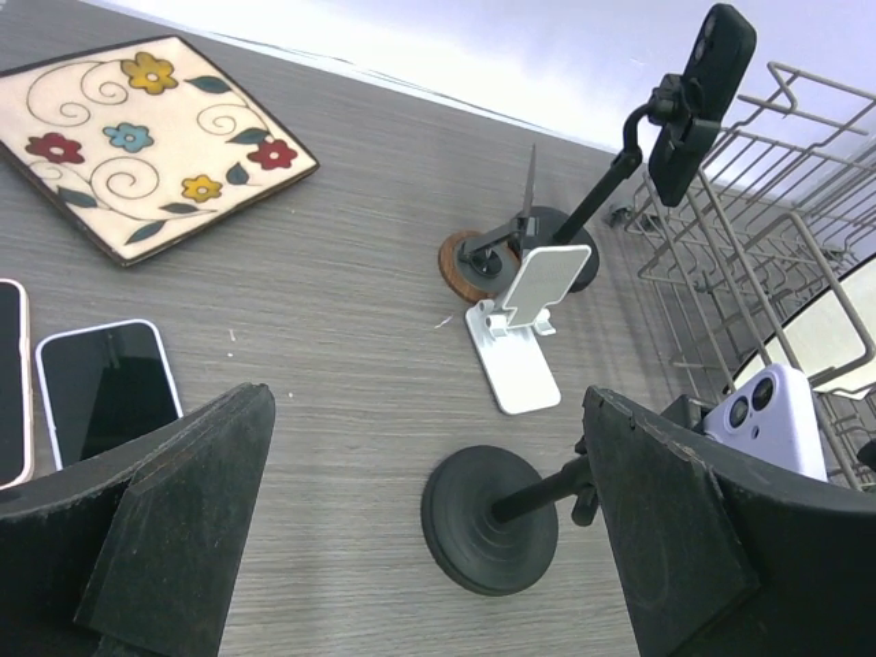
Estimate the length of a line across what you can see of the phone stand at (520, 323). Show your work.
True size ≈ 8.2 cm
Edge pixels: (467, 312), (554, 331)
Size in pixels = sqrt((554 - 467)^2 + (331 - 312)^2) = 89 px
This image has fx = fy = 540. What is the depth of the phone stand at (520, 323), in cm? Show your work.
Distance = focal length * true size / size in pixels = 540 * 8.2 / 89 = 49.8 cm
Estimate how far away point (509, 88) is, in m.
0.715
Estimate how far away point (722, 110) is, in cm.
40.4
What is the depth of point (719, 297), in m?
0.661
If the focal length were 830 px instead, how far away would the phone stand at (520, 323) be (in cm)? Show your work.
Distance = focal length * true size / size in pixels = 830 * 8.2 / 89 = 76.5 cm
